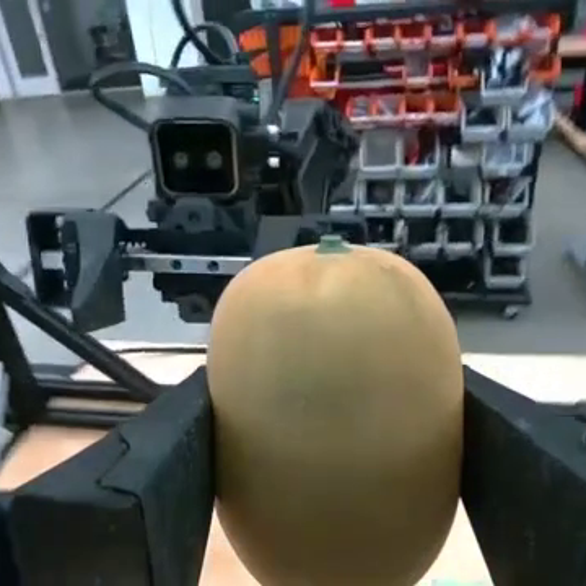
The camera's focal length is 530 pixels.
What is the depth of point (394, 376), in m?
0.08
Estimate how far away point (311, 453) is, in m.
0.08
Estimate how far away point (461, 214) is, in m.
2.10
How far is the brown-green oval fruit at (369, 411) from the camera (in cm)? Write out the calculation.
Physical size ≈ 4.1 cm
Edge pixels: (214, 411), (463, 411)
Size in the image = 463 − 214 = 249 px
Depth = focal length × physical size ÷ size in the image = 530 × 4.1 ÷ 249 = 8.7 cm
